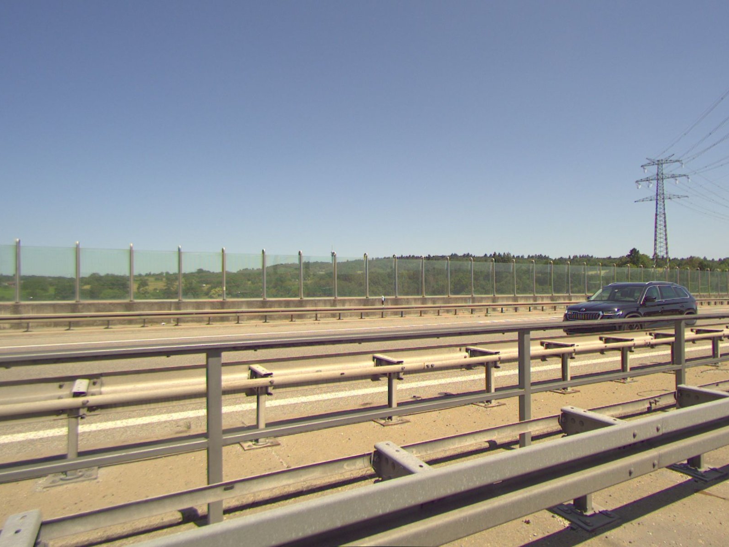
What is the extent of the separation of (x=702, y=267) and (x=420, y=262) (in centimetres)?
3608

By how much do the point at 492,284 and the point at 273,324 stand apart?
55.7 ft

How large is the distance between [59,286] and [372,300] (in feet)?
49.0

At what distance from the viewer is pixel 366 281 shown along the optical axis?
26.2 metres

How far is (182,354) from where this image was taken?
10599 mm

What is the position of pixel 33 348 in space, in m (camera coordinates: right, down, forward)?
(-8.59, 1.86, 12.10)

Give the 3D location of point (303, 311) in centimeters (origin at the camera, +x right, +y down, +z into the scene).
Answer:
(-326, 196, 2436)

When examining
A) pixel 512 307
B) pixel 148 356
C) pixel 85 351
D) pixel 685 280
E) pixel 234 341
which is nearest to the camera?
pixel 148 356

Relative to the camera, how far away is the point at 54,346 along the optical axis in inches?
488

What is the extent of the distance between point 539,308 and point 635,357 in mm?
22732

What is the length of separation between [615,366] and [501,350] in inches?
118

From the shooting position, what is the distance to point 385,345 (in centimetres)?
1146

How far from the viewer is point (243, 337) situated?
14.1m

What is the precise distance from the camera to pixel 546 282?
34.0 metres

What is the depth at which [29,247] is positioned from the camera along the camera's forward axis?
62.9 ft

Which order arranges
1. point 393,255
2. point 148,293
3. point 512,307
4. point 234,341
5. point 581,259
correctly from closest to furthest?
1. point 234,341
2. point 148,293
3. point 393,255
4. point 512,307
5. point 581,259

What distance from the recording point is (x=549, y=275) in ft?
110

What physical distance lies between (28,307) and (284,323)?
10.2 metres

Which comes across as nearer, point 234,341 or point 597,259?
point 234,341

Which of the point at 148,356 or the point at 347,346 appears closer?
the point at 148,356

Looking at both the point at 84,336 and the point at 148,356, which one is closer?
the point at 148,356

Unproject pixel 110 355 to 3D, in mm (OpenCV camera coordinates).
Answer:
(-5866, 1830, 10695)

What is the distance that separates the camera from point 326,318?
75.8ft
